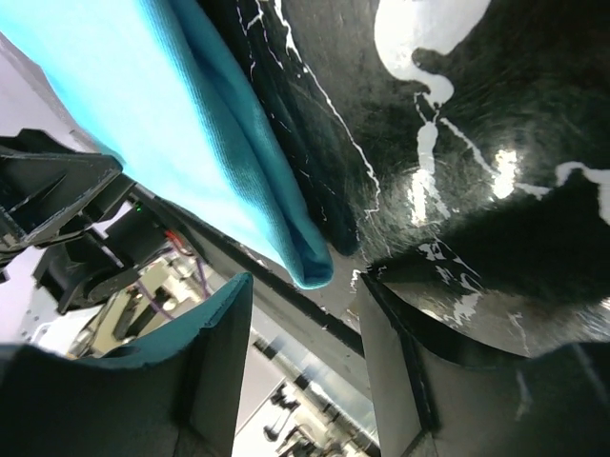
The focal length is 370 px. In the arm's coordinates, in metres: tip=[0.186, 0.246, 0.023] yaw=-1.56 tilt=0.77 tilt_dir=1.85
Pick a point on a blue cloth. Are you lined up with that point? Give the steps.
Blue cloth: pixel (143, 71)
Where the gripper would land if lowered straight down: (309, 275)
Error right in the picture ≈ -0.077 m
Error up in the picture ≈ 0.055 m
Picture right, in the arm's axes = (cos(yaw), sin(yaw)) = (cos(-1.56), sin(-1.56)) = (0.011, -1.000)
Picture up, in the arm's axes = (-sin(yaw), cos(yaw)) = (1.000, 0.011)
Move = error right · picture right + error up · picture up = -0.077 · (0.011, -1.000) + 0.055 · (1.000, 0.011) = (0.054, 0.078) m
Target = tip + move = (0.186, 0.246) + (0.054, 0.078) = (0.240, 0.324) m
Distance to move = √(0.054² + 0.078²) = 0.095 m
Lined up (within 0.02 m)? 0.095 ≥ 0.02, so no
